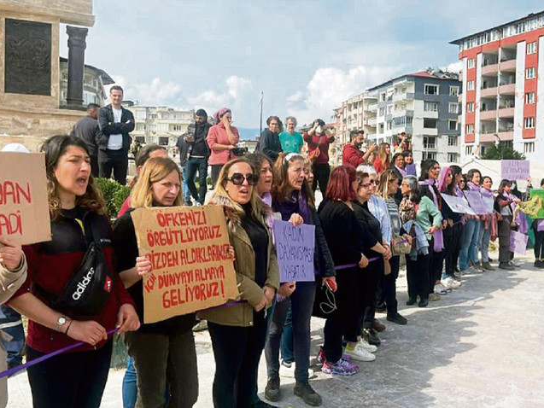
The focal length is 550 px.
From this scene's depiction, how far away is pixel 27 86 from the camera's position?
18.2 meters

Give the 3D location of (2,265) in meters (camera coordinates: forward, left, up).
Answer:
(2.63, 1.28, -0.29)

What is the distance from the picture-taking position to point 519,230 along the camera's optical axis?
1252cm

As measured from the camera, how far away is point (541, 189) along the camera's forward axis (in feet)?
41.8

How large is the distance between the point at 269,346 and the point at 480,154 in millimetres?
77792

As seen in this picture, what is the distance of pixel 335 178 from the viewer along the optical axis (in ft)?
19.2

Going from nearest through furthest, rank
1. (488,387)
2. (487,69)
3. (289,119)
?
(488,387)
(289,119)
(487,69)

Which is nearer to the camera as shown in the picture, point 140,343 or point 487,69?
point 140,343

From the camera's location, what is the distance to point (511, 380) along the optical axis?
555cm

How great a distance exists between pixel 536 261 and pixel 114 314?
12.1 meters

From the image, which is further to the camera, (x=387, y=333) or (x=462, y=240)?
(x=462, y=240)

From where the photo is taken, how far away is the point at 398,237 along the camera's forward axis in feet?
25.2

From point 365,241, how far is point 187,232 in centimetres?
289

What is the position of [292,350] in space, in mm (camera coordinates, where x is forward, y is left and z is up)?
(5731, -216, -1534)

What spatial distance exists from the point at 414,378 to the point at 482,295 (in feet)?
15.1

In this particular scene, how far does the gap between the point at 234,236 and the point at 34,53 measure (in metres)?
16.9

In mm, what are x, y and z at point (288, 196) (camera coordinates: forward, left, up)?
(5252, -157, 70)

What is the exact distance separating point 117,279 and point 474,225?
9680mm

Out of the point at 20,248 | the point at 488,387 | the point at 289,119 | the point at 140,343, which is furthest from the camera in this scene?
the point at 289,119

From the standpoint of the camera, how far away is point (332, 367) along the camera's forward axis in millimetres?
5661

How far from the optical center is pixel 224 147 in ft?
34.3

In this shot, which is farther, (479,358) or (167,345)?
(479,358)

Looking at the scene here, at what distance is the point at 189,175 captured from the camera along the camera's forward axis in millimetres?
11777
